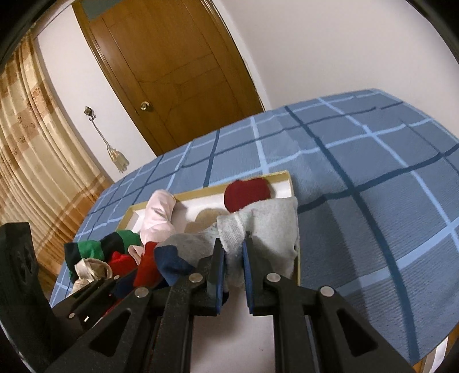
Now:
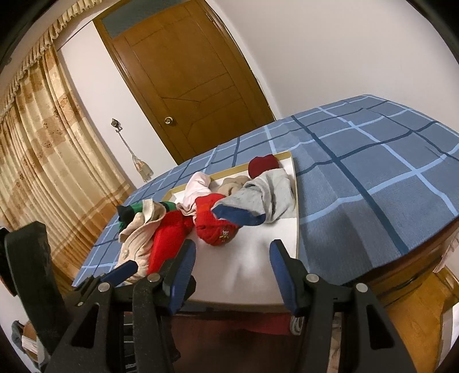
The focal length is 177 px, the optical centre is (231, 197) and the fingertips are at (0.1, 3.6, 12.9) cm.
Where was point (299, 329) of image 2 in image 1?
out of view
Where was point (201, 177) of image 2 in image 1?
[161, 202]
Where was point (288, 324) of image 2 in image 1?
out of view
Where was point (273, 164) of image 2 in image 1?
[261, 192]
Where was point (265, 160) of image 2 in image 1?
[249, 186]
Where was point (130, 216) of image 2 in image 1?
[77, 260]
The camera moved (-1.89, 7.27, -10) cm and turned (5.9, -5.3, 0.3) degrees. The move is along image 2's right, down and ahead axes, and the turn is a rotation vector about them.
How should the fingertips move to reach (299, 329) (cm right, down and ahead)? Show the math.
In image 1: out of view, so can't triangulate
Estimated depth ≈ 19.2 cm
Right of the camera ≈ 10.1 cm
Down from the camera ≈ 19.4 cm
From the fingertips = (right, down, depth) - fingertips = (10.1, 19.4, 19.2) - (0.1, 3.6, 12.9) = (10.0, 15.8, 6.3) cm
Between the fingers? no
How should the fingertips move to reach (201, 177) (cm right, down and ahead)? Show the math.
In image 1: (161, 202)
Lens distortion: small
With the camera's turn undone = (161, 202) rotated by (-5.9, 5.3, -0.3) degrees = (179, 220)
Disparity in y = 220 - 177 = 43 px
Pixels from centre = 220 - 197 = 23 px
Depth = (focal length * move down - pixels from centre * move ahead) / disparity = (177 * 7.27 - 23 * (-10)) / 43 = (1286.79 - (-230)) / 43 = 1516.79 / 43 = 35.3 cm
Right of the camera = (x - centre x) * depth / focal length = (201 - 231) * 35.3 / 177 = -6.0 cm
Down from the camera = (y - centre y) * depth / focal length = (177 - 197) * 35.3 / 177 = -4.0 cm
From the fingertips = (right, down, depth) - fingertips = (-6.0, -4.0, 35.3) - (0.1, 3.6, 12.9) = (-6.1, -7.6, 22.4) cm
Between the fingers? no
